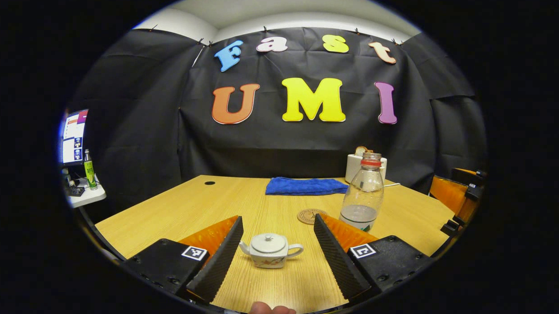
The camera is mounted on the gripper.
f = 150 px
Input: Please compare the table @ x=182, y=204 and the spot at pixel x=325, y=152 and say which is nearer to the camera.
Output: the table @ x=182, y=204
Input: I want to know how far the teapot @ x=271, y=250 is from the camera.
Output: 153 millimetres
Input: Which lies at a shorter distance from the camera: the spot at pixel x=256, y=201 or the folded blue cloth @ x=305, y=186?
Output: the spot at pixel x=256, y=201
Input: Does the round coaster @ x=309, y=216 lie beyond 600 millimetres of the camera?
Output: no
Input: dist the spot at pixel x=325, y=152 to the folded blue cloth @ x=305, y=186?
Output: 264 millimetres
